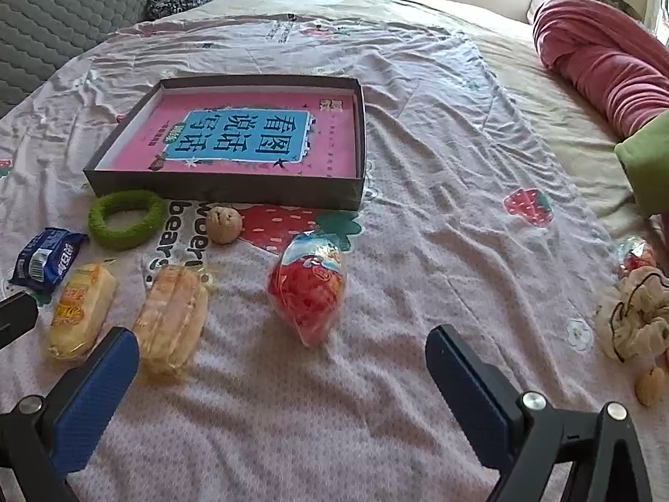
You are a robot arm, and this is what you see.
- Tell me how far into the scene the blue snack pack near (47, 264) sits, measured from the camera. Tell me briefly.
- Around 26.1 centimeters.
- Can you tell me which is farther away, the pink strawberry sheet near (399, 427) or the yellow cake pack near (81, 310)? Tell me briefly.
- The yellow cake pack.
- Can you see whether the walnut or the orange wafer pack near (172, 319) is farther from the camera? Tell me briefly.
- That would be the walnut.
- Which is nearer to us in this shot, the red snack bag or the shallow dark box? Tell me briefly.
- Should be the red snack bag.
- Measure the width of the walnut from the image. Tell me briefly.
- The walnut: about 3.2 centimeters.
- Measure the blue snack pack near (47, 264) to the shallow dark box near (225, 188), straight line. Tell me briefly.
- About 18.7 centimeters.
